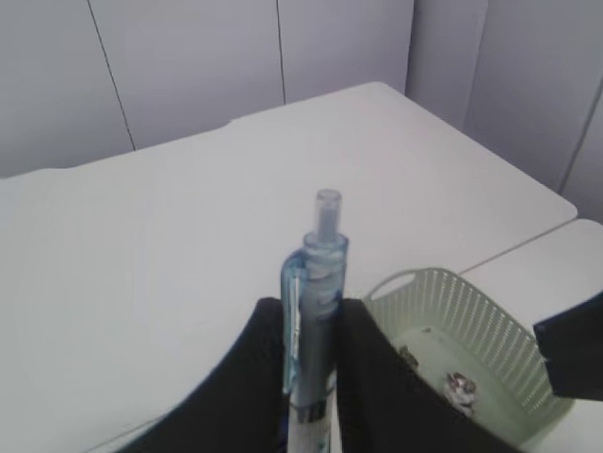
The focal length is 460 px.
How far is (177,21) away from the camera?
0.886m

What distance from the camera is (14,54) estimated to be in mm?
801

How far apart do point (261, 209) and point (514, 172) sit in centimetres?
48.8

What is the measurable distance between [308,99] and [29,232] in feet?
2.177

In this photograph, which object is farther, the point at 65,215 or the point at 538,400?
the point at 65,215

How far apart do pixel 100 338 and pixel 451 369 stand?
1.491ft

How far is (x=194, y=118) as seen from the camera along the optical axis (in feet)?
3.349

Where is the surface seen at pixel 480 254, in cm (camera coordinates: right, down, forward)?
(27.6, 6.8, 72.3)

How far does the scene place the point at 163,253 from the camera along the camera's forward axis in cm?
73.8

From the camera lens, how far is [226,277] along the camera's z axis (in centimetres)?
69.4

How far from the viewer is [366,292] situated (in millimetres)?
669

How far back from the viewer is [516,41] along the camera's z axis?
88.1 centimetres

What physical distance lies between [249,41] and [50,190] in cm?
49.1

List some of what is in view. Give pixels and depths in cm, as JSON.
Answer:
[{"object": "blue translucent pen", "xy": [317, 311], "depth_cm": 11.8}]

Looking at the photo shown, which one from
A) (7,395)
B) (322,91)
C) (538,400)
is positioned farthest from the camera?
(322,91)

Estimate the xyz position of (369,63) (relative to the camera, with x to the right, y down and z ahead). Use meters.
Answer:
(0.165, -0.367, 1.159)

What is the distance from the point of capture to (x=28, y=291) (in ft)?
2.240

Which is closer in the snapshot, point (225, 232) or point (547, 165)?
point (225, 232)
